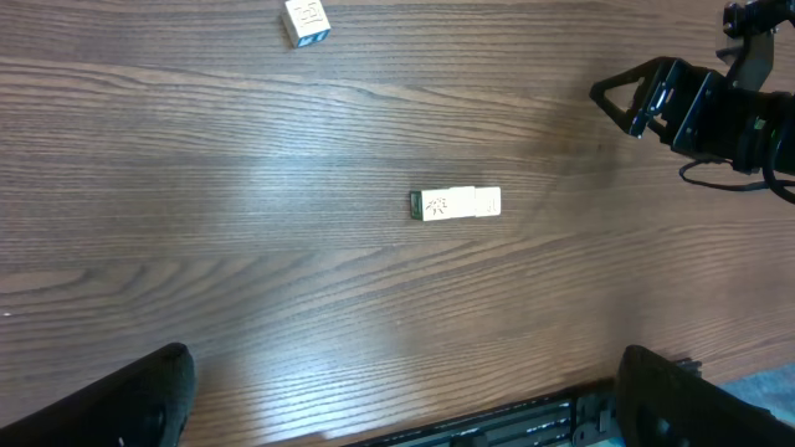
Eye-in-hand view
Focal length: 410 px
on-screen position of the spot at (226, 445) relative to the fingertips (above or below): below
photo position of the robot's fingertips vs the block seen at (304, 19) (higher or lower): lower
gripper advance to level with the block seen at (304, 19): 0.306 meters
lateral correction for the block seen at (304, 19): left
